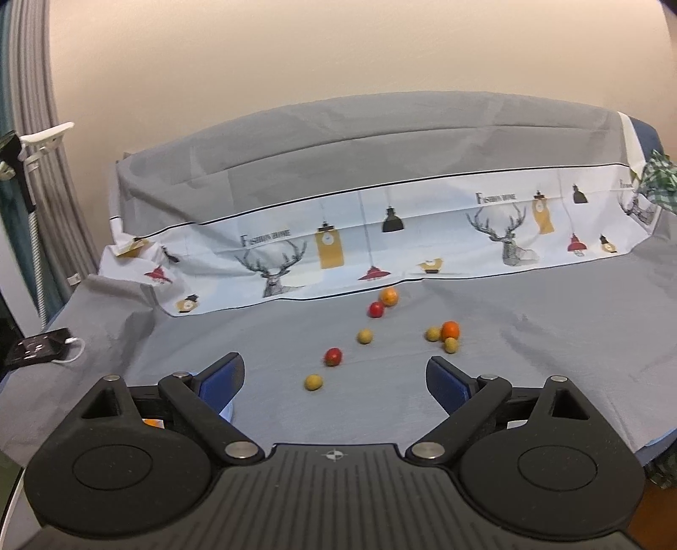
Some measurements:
Query: Along the viewing direction, how far away is point <539, 145>?
1) 20 centimetres
2) 68 centimetres
3) 46 centimetres
4) 30 centimetres
Result: 2
Query: Estimate the camera's range to point <363, 312>.
1) 104 centimetres
2) 39 centimetres
3) 63 centimetres
4) 170 centimetres
Result: 3
Query: How far apart, point to point, are point <363, 312> and point <189, 68>?
1) 86 centimetres
2) 156 centimetres
Result: 1
Query: In this picture, how far from the camera is point <189, 68>?
1) 71 centimetres
2) 32 centimetres
3) 155 centimetres
Result: 1
Query: For this image, determine the depth of point <259, 420>.
1) 44 centimetres
2) 87 centimetres
Result: 1
Query: Depth to point <482, 173>, please.
1) 33 centimetres
2) 150 centimetres
3) 16 centimetres
4) 71 centimetres
Result: 4
Query: Please tell me the depth of point <200, 444> as seen from the camera.
1) 3 centimetres
2) 6 centimetres
Result: 2
